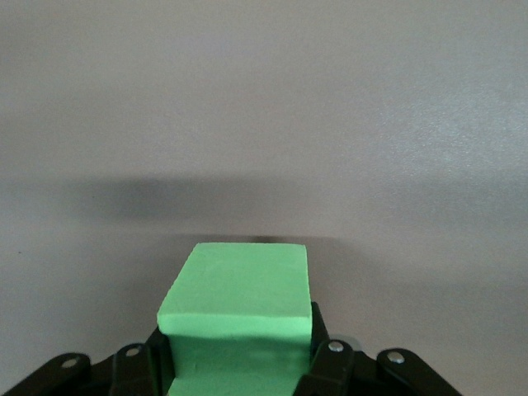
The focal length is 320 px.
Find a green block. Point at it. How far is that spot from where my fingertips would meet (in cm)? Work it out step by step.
Where the fingertips would meet: at (245, 315), depth ≈ 16.4 cm
Green block: at (235, 313), depth ≈ 11.8 cm
Forward = object depth - fingertip depth = 11.8 - 16.4 = -4.6 cm
Right of the fingertips ≈ -0.1 cm
Down from the fingertips ≈ -1.7 cm
Total distance = sqrt(forward^2 + right^2 + down^2) = sqrt((-4.6)^2 + (-0.1)^2 + (-1.7)^2) = 4.9 cm
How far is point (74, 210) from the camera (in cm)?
23.5
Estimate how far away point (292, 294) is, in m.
0.13
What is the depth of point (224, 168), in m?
0.21
